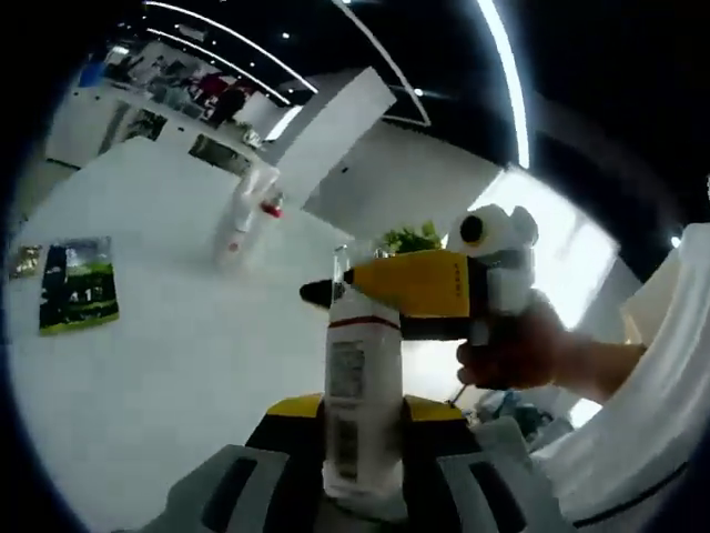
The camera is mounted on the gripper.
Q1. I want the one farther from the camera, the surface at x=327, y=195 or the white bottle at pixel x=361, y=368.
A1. The surface at x=327, y=195, I'd say.

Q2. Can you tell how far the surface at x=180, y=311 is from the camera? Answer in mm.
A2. That's 218 mm.

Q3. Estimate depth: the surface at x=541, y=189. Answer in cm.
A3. Around 201 cm.

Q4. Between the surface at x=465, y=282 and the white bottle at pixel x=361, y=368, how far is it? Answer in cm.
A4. 5 cm

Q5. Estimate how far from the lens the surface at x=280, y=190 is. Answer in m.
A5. 0.34 m or so.

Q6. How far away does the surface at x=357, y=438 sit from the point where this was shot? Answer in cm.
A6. 8 cm or so.

